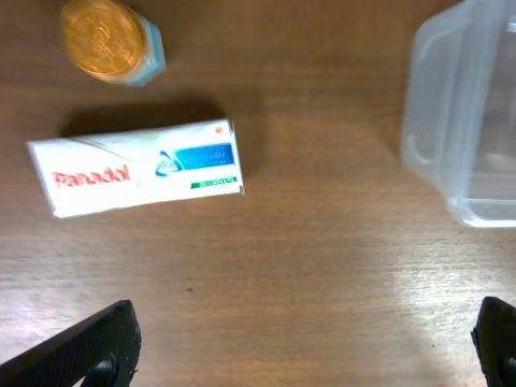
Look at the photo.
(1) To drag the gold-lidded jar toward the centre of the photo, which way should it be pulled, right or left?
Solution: right
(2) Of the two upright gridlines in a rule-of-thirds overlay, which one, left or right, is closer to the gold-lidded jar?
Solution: left
